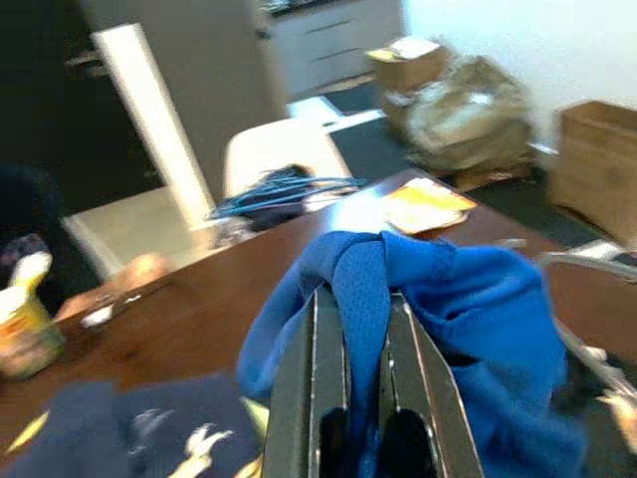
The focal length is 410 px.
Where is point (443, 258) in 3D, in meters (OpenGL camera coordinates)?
(0.032, -0.006, -0.109)

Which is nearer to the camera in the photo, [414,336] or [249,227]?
[414,336]

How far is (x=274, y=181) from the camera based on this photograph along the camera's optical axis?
0.982 meters

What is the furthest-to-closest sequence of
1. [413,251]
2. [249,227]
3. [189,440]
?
[249,227]
[189,440]
[413,251]

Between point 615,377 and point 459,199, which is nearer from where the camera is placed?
point 615,377

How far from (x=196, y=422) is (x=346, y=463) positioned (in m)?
0.339

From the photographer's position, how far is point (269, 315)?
0.152m

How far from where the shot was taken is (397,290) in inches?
4.08

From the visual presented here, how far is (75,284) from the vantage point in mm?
865

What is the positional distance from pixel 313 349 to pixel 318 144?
0.989 meters

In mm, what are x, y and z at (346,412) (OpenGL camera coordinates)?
(4, -30, -70)

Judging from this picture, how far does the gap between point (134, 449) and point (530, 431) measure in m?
0.357

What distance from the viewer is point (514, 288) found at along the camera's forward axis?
112mm

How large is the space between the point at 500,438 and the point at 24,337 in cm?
59.4

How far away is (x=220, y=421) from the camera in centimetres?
36.0

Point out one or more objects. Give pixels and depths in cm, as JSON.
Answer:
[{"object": "blue cloth", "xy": [369, 269], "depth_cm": 9.5}]

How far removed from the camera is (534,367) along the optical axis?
0.113 meters

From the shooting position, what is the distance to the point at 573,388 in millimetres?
350
